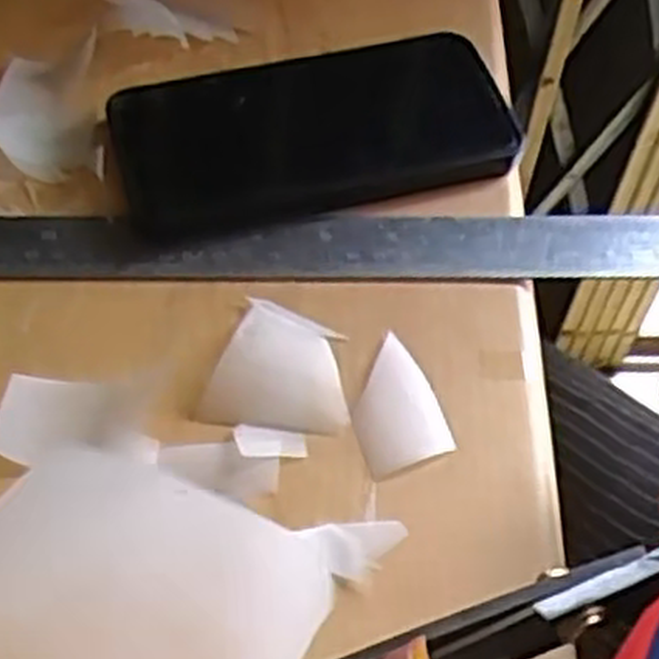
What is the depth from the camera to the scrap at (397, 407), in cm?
35.3
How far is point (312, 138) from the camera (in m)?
0.412
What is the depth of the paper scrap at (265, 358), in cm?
36.0
